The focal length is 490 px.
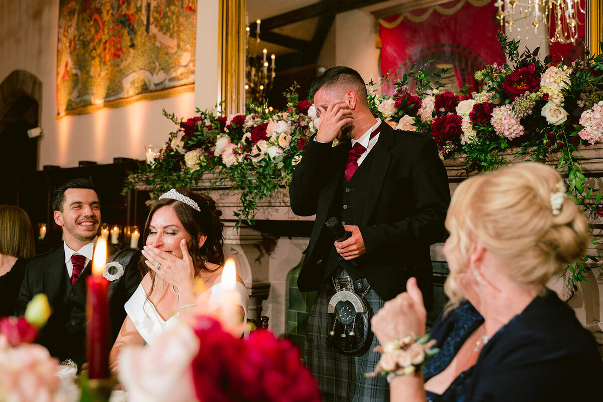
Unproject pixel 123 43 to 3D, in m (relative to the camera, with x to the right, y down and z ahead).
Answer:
(-2.56, -2.26, 7.05)

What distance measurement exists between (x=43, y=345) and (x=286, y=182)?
162 cm

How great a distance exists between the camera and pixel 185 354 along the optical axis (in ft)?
1.85

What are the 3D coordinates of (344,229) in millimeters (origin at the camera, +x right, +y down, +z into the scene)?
(178, 118, 2004)

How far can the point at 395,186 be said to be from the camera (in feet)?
6.87

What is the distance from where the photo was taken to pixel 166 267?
2057 mm

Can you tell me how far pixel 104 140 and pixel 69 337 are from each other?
522cm

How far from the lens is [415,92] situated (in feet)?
10.2

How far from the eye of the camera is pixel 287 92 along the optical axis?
441 centimetres

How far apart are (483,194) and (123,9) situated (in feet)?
23.6

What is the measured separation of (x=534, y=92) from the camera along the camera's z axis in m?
2.44

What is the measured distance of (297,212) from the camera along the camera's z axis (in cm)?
235

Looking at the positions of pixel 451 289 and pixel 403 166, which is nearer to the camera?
pixel 451 289

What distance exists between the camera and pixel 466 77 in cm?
354

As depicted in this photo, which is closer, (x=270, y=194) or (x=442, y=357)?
(x=442, y=357)

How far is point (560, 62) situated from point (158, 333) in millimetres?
2327

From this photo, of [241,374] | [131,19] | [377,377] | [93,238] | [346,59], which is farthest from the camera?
[131,19]

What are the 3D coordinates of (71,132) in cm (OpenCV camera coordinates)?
(-373, -111, 793)

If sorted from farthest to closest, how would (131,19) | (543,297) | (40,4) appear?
(40,4) > (131,19) > (543,297)

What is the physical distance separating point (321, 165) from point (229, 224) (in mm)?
1880

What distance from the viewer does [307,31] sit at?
4.35m

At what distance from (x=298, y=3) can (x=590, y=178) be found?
2.98m
